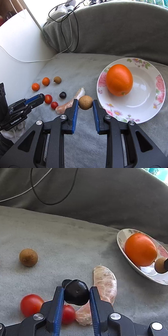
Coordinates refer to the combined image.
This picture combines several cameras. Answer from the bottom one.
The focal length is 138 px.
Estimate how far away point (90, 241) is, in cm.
30.0
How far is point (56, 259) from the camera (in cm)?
23.4
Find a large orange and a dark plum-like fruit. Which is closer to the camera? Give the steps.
Large orange: pixel (141, 249), depth ≈ 24.7 cm
Dark plum-like fruit: pixel (77, 297), depth ≈ 11.4 cm
Compare the depths: 11.4 < 24.7
Closer: dark plum-like fruit
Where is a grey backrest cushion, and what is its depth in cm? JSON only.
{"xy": [102, 191], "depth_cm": 32.7}
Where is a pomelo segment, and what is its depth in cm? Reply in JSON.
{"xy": [105, 283], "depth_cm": 20.5}
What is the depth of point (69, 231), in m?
0.301
